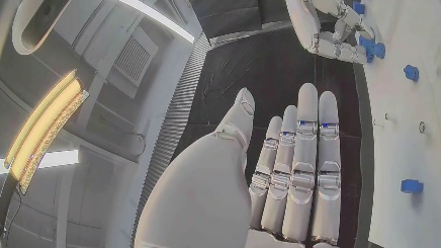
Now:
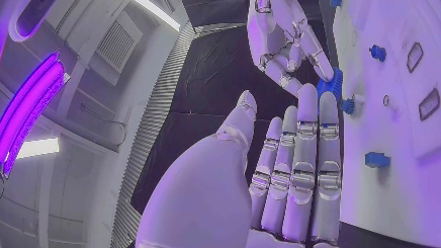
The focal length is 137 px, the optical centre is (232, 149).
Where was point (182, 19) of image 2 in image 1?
[196, 31]
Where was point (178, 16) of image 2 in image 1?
[192, 28]
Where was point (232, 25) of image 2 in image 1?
[246, 34]
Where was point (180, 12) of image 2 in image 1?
[194, 24]
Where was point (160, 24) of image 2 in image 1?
[174, 37]
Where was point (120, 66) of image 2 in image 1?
[138, 80]
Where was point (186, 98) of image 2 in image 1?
[204, 110]
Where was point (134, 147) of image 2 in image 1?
[153, 158]
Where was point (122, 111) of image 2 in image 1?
[141, 123]
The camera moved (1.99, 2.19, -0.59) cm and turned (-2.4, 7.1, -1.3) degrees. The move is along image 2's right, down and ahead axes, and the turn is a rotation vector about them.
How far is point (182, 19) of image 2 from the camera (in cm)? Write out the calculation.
In image 1: (196, 31)
Lens distortion: too large to triangulate
Estimated depth ≈ 164.8 cm
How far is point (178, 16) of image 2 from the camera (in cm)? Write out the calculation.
In image 1: (192, 28)
Lens distortion: too large to triangulate
Estimated depth ≈ 168.1 cm
